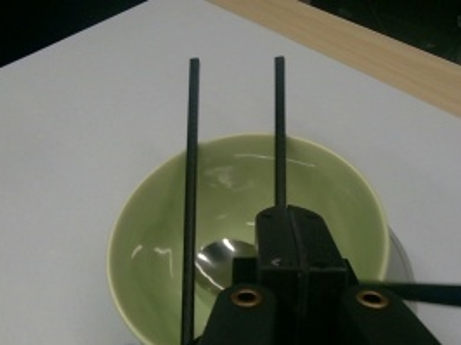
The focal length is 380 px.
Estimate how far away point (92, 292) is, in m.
0.231
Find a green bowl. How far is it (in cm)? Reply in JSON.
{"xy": [330, 189], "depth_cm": 19.5}
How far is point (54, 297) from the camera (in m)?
0.231
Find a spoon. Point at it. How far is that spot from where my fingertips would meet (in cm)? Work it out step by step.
Where the fingertips would meet: pixel (278, 229), depth ≈ 11.2 cm
Spoon: pixel (215, 257), depth ≈ 21.4 cm
Forward = object depth - fingertip depth = 21.4 - 11.2 = 10.2 cm
Right of the fingertips ≈ -2.8 cm
Down from the fingertips ≈ 2.2 cm
Straight-line distance = √(forward² + right² + down²) = √(10.2² + (-2.8)² + 2.2²) = 10.8 cm
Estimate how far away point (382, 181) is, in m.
0.264
